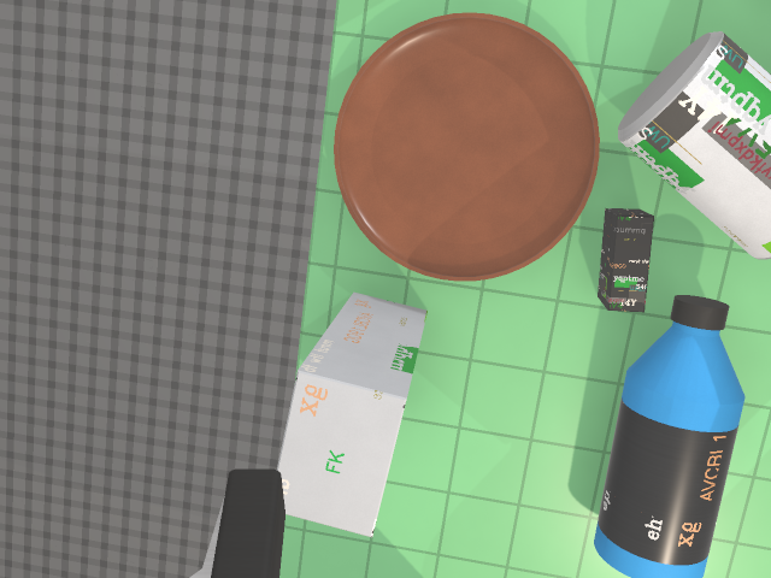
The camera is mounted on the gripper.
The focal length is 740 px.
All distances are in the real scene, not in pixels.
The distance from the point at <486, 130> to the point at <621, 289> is 12.5 cm.
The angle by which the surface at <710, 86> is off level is 10°.
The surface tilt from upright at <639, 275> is 90°.
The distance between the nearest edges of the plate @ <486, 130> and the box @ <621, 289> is 1.4 cm.
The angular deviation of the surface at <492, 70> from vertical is 90°.
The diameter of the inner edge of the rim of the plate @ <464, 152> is 15.4 cm.
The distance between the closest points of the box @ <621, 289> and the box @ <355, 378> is 10.8 cm.
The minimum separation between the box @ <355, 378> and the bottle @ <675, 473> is 12.6 cm.
